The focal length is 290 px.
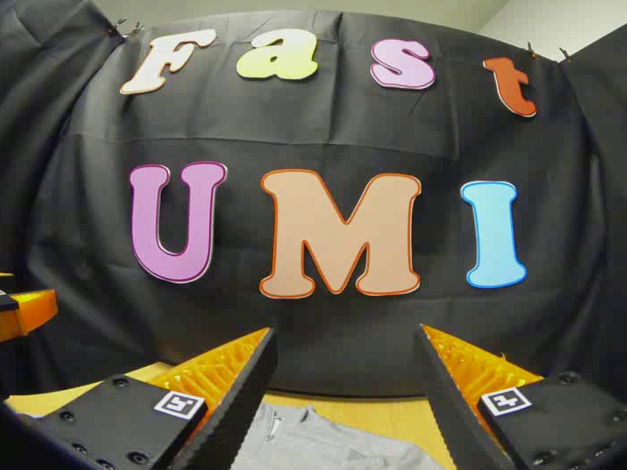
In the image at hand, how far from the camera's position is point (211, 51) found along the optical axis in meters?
0.672

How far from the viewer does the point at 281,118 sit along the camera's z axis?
27.06 inches

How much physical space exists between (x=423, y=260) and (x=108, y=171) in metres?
0.882

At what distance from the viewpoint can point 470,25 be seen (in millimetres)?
1773

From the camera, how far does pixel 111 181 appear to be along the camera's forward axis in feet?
2.081

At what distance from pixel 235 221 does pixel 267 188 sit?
116 mm

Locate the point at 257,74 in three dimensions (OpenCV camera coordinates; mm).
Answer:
(-176, -518, 694)

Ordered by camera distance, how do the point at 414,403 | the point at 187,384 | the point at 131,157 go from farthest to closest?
the point at 131,157 → the point at 414,403 → the point at 187,384

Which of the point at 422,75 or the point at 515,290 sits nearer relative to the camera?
the point at 515,290

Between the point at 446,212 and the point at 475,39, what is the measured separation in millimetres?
871

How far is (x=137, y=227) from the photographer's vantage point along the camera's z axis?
657mm

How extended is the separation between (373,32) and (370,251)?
2.812 feet

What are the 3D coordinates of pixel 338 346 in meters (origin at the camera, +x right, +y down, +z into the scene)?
(0.053, 0.303, 0.631)

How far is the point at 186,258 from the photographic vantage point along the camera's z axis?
25.42 inches

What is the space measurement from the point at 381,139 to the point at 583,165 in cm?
75.3

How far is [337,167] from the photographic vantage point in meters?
0.674

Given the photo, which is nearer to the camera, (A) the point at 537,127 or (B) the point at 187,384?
(B) the point at 187,384

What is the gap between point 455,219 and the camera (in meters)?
0.666

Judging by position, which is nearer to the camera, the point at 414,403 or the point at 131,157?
the point at 414,403

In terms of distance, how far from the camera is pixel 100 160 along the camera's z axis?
620mm

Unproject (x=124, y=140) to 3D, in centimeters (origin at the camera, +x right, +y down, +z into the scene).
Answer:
(-54.6, -27.9, 63.6)

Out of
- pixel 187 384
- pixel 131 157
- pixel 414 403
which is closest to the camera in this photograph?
pixel 187 384

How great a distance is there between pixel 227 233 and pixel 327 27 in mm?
835
